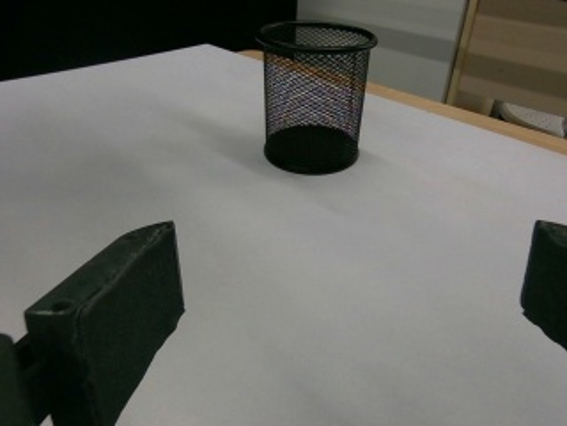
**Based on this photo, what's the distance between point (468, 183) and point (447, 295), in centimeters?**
13.0 centimeters

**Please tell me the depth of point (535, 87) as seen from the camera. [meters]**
1.188 meters

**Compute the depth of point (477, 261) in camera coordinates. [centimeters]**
22.4 centimeters

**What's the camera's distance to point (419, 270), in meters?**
0.219 meters

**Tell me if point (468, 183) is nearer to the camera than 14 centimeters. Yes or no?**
no

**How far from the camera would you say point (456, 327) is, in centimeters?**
18.7 centimeters

